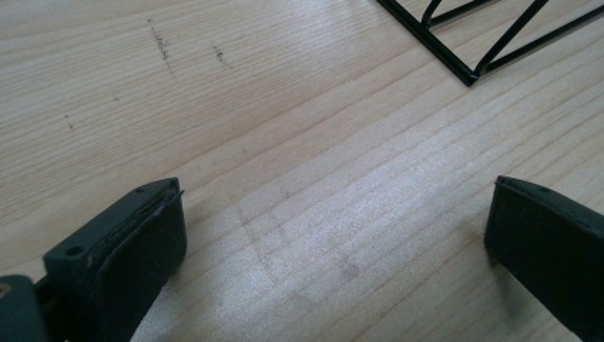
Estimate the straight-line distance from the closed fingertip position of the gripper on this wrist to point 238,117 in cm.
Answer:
4.4

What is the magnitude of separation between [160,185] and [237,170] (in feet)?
0.112

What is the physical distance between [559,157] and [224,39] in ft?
0.456

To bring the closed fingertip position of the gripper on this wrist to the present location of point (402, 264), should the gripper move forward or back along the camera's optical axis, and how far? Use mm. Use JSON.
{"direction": "back", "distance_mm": 20}

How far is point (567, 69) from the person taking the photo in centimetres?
12.7

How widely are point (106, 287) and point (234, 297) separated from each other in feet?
0.134

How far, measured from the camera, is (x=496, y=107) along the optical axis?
119 millimetres

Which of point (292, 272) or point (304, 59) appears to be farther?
point (304, 59)

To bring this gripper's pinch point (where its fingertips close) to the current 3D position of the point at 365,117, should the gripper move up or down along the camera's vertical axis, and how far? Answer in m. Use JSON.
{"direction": "up", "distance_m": 0.027}

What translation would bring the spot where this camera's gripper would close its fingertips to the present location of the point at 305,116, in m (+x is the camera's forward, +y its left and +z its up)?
(0.005, 0.009, 0.027)

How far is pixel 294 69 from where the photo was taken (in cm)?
12.8

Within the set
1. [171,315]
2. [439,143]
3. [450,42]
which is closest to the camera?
[171,315]

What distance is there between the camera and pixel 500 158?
0.356 ft

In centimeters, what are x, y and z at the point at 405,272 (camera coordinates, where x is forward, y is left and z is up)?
(9.1, -3.1, -3.1)

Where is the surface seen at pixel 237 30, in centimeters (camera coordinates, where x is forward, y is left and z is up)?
(13.8, 2.9, 6.3)

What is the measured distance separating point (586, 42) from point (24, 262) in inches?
9.00

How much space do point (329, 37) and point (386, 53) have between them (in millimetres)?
26

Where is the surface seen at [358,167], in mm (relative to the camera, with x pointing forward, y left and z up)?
(107, -20, 1)

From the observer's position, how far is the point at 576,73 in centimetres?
12.6

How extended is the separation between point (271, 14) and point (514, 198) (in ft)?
0.405

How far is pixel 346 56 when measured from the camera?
0.131m

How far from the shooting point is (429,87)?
0.123 meters

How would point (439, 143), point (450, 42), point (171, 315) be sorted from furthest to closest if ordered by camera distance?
point (450, 42), point (439, 143), point (171, 315)

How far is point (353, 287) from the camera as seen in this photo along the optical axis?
0.295 ft

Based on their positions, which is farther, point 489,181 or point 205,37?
point 205,37

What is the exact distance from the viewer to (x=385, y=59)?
13.0 cm
